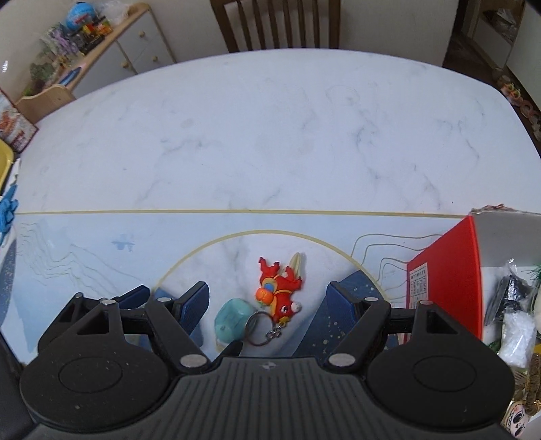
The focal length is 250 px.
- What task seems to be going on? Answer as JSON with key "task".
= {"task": "picking up a small charm from the table"}
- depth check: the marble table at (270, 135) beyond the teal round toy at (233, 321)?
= yes
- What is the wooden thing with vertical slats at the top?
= a chair back
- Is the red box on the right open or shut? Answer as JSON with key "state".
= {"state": "open"}
